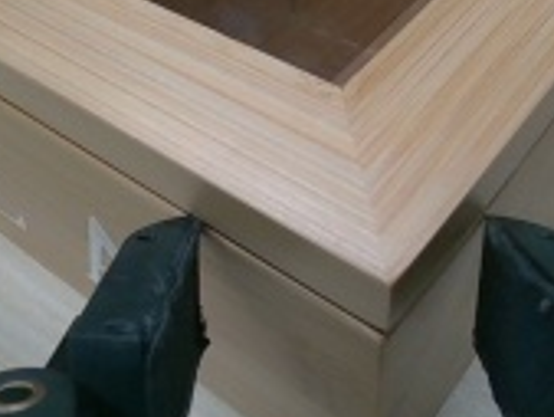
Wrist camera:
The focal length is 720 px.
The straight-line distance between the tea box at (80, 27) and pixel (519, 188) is 66mm.
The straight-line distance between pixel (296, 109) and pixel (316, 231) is 18mm.
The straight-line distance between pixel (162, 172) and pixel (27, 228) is 103mm.
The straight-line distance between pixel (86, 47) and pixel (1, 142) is 48mm.
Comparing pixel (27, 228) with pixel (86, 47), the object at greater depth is pixel (27, 228).
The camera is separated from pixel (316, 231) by 76mm.
